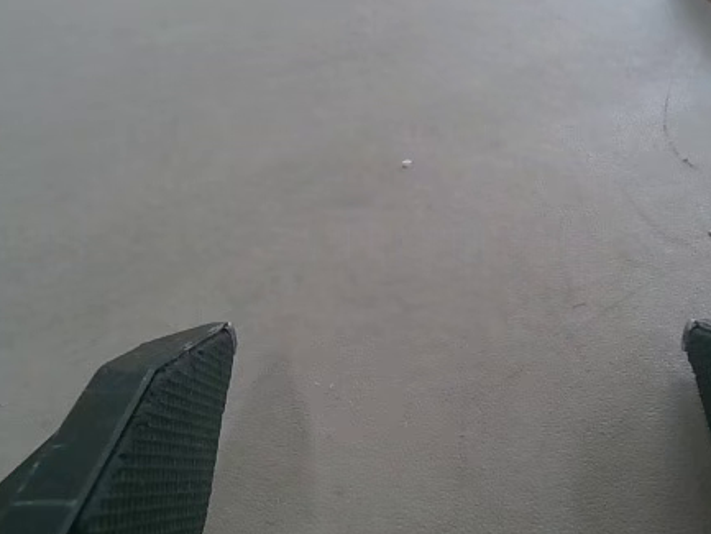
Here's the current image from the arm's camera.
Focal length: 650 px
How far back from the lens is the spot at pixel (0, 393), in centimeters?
12.1
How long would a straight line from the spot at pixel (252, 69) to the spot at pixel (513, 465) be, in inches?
5.5
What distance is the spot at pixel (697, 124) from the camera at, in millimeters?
141
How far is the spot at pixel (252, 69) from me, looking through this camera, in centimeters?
19.1
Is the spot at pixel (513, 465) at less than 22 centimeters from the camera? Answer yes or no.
Yes.
